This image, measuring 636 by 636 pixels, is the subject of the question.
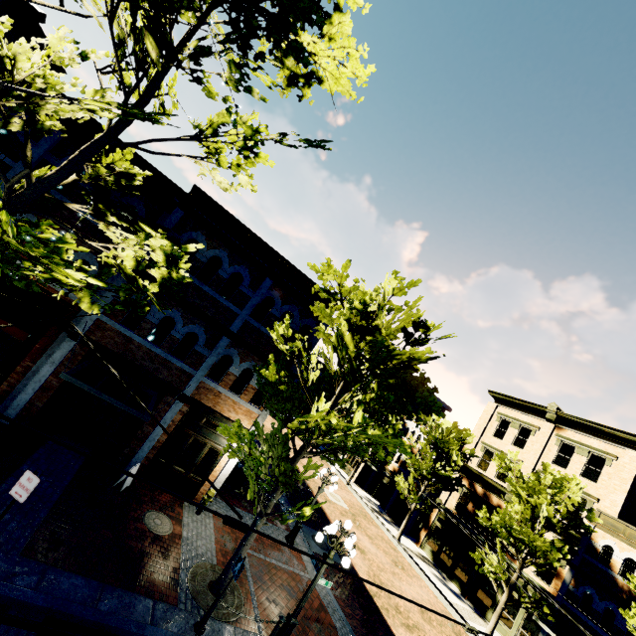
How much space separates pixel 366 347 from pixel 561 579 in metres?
22.3

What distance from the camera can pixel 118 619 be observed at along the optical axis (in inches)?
263

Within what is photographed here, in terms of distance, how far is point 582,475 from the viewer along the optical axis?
21.5 meters

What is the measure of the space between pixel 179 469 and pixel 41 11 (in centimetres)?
2449

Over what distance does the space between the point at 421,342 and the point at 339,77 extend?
828 cm

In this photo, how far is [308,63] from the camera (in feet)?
22.8

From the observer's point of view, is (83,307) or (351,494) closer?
(83,307)

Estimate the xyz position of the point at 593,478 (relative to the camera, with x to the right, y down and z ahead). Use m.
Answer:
(18.16, 10.57, 20.94)

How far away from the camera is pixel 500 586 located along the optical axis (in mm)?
21078

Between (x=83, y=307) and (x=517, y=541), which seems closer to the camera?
(x=83, y=307)

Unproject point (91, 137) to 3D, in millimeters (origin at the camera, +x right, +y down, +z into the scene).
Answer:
(-7687, -6133, 10812)

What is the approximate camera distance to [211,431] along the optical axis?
1239 centimetres

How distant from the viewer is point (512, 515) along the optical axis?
18.4 m

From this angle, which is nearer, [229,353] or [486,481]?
[229,353]

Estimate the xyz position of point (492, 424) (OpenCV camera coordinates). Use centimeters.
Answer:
(1553, 951, 2831)

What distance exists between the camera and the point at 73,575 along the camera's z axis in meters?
6.94

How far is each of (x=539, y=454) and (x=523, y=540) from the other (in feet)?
28.0

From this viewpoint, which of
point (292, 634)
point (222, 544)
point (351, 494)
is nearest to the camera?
point (292, 634)

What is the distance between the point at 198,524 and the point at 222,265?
9.32 m

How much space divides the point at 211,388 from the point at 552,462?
82.6 feet

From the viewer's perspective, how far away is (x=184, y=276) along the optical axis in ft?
28.6

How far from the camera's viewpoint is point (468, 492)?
26.3 metres

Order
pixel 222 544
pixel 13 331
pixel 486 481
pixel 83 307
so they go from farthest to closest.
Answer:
pixel 486 481 → pixel 222 544 → pixel 13 331 → pixel 83 307
